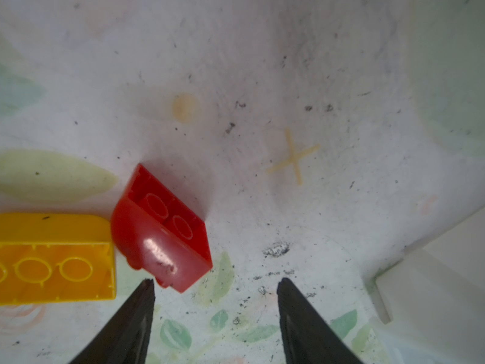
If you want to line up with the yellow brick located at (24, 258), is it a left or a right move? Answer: Pretty sure it's left.
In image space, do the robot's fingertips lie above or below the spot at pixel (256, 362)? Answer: The robot's fingertips appear above the spot at pixel (256, 362) in the picture.
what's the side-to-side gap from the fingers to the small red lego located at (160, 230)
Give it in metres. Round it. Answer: For the small red lego located at (160, 230): 0.02 metres left.
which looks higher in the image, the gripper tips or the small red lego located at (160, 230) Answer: The small red lego located at (160, 230) is higher in the image.
